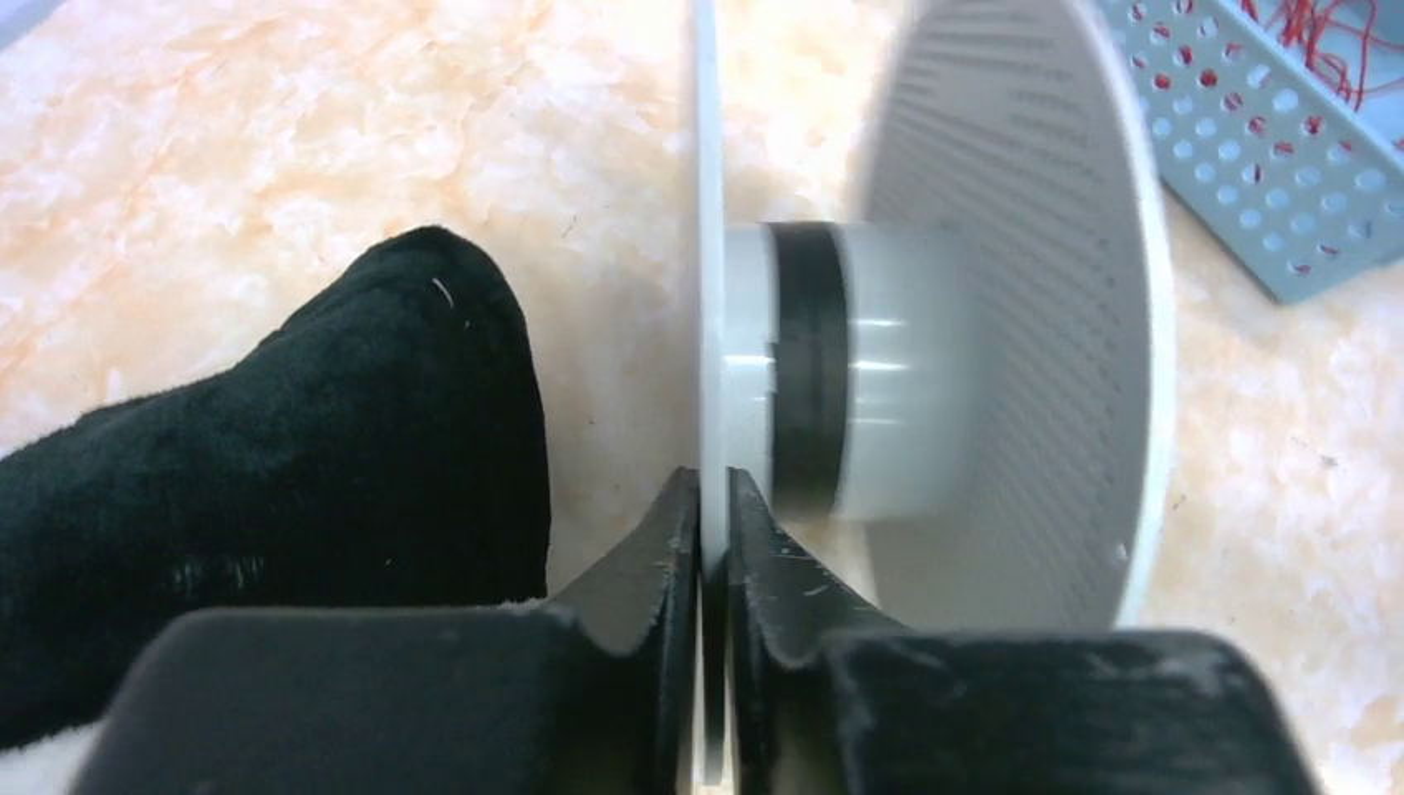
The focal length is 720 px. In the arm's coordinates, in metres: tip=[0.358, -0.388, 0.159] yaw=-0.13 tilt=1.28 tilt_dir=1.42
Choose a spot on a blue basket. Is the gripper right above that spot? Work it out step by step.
Blue basket: pixel (1278, 161)
Spot straight below the gripper: (690, 590)
Error right in the image ≈ 0.250 m
Error up in the image ≈ 0.176 m
Image right, in the arm's axes = (cos(yaw), sin(yaw)) = (cos(-0.13), sin(-0.13)) = (0.992, -0.130)
Image up, in the arm's axes = (-sin(yaw), cos(yaw)) = (0.130, 0.992)
Move = error right × image right + error up × image up = 0.250 × (0.992, -0.130) + 0.176 × (0.130, 0.992) = (0.271, 0.142) m
Target = tip + move = (0.358, -0.388) + (0.271, 0.142) = (0.629, -0.246) m
Distance to move = √(0.271² + 0.142²) = 0.306 m
Lined up (within 0.02 m)? 0.306 ≥ 0.02, so no
